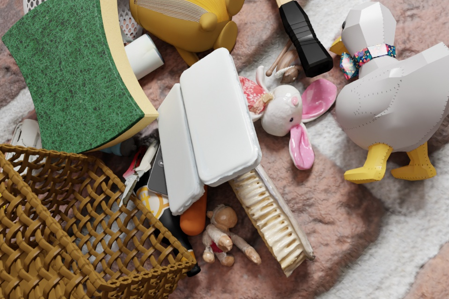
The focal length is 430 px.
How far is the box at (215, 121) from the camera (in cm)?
63.5
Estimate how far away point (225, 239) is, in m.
0.62
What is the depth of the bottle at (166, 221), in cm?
68.8
